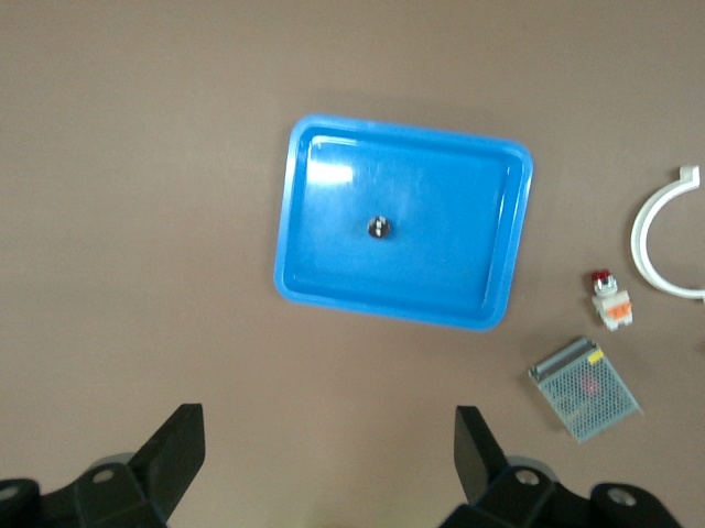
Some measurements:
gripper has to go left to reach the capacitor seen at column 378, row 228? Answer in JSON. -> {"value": false}
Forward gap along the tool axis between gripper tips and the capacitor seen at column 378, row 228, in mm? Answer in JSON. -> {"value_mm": 420}
